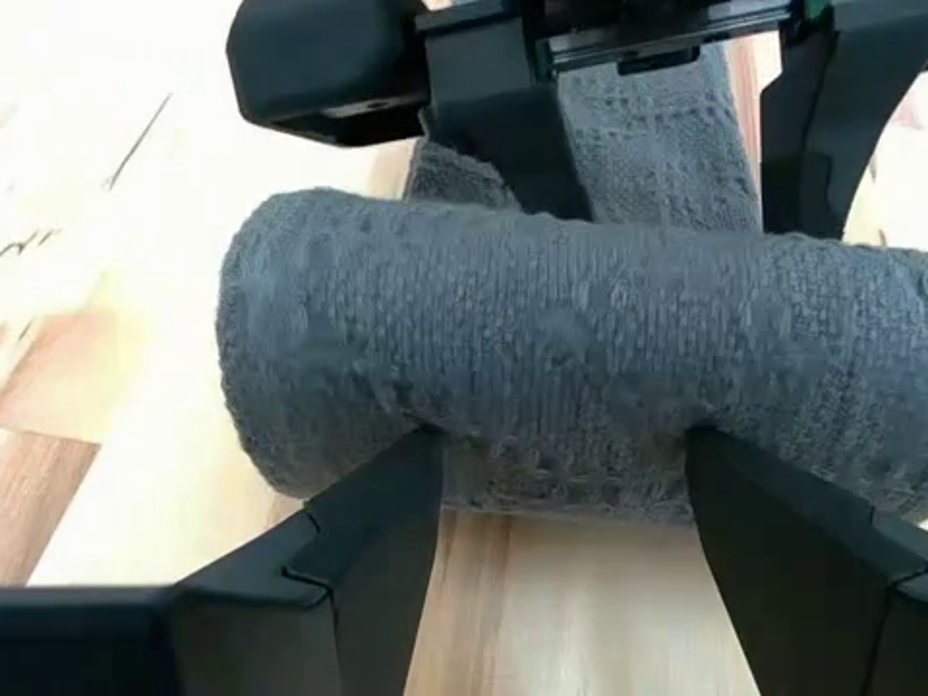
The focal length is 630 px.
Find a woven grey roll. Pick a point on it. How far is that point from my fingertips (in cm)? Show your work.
Where the fingertips would meet: at (576, 457), depth: about 10.9 cm
Woven grey roll: at (546, 335), depth: about 9.9 cm
Forward = object depth - fingertip depth = 9.9 - 10.9 = -1.0 cm
Right of the fingertips: about -0.6 cm
Down from the fingertips: about -2.1 cm
Distance = sqrt(forward^2 + right^2 + down^2) = sqrt((-1.0)^2 + (-0.6)^2 + (-2.1)^2) = 2.4 cm
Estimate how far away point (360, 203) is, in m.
0.109
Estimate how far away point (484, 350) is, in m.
0.100
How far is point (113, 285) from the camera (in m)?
0.180
